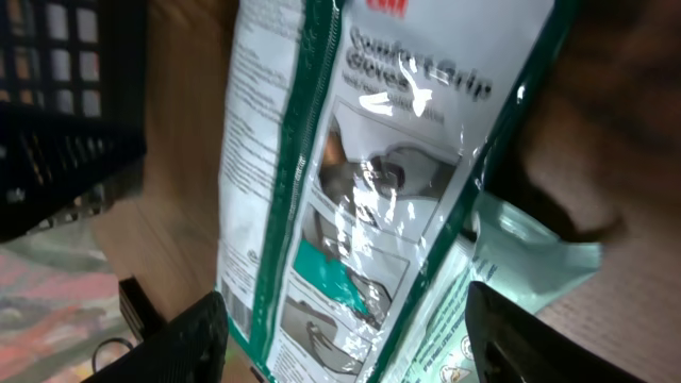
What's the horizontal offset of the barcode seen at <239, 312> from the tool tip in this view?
My estimate is 6.5 cm left.
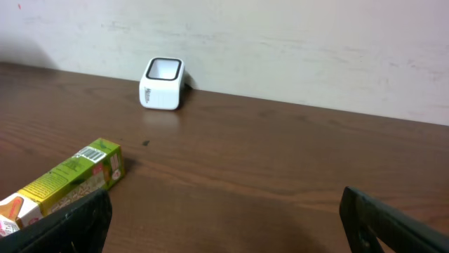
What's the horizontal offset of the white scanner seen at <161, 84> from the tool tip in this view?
My estimate is 13.2 cm left.
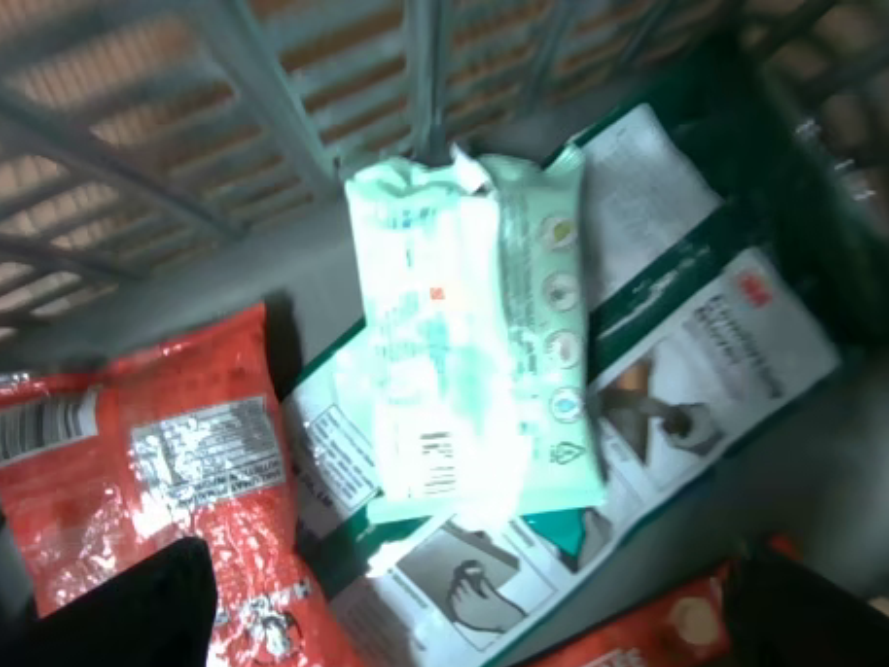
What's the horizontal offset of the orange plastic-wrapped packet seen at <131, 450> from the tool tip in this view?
My estimate is 10.5 cm left.
